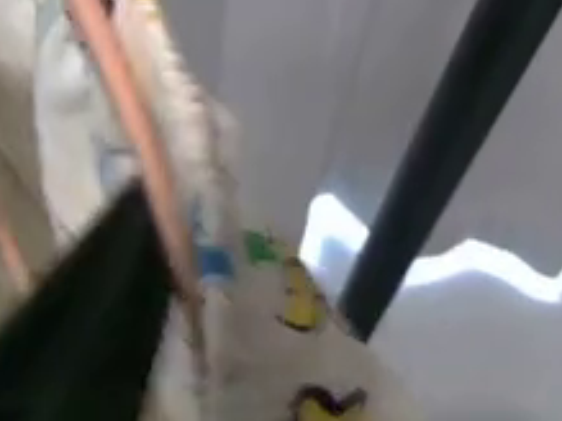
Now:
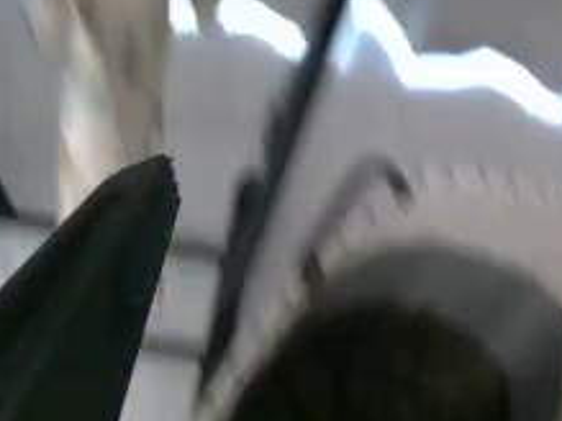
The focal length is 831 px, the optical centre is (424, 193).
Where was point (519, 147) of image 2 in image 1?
[517, 328]
